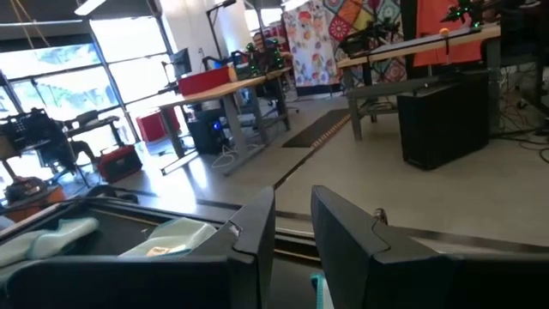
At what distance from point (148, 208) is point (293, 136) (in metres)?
3.135

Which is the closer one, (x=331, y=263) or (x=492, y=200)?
(x=331, y=263)

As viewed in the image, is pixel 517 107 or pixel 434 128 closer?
pixel 434 128

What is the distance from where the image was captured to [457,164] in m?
2.021

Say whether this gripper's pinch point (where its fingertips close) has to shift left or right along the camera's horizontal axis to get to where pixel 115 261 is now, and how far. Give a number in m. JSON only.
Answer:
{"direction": "left", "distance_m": 0.030}

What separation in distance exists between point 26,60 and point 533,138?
5978 millimetres

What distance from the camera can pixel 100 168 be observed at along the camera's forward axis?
371.8 centimetres

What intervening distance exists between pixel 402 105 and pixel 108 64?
4731mm

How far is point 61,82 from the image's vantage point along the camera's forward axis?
166.67 inches

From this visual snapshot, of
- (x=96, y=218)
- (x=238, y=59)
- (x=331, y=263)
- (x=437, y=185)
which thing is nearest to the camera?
(x=331, y=263)

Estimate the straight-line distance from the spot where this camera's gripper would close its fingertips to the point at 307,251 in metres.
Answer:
0.266

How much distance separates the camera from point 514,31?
2.113 metres

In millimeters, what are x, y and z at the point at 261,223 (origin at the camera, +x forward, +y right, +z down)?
(73, -3, 18)

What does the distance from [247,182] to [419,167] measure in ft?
4.855

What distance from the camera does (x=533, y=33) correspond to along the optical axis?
213.2cm

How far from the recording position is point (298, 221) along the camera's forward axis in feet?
6.185

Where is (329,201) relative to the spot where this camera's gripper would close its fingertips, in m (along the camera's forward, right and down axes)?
(-0.018, 0.007, -0.003)

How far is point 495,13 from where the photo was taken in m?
2.181

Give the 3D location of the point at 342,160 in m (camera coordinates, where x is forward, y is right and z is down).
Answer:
(2.608, 0.639, 0.062)

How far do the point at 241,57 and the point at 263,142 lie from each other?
44.24 inches

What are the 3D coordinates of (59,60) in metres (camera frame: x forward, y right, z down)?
(4.273, -3.313, -1.433)

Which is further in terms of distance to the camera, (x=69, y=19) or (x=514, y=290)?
(x=69, y=19)

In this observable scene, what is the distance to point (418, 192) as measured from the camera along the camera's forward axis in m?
1.838

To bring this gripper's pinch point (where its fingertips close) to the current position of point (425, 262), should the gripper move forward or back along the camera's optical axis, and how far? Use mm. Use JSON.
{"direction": "back", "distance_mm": 66}

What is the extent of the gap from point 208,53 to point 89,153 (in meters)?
2.394

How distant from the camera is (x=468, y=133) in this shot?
2.042 m

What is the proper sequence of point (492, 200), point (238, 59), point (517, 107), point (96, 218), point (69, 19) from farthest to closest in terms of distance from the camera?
point (69, 19)
point (238, 59)
point (517, 107)
point (492, 200)
point (96, 218)
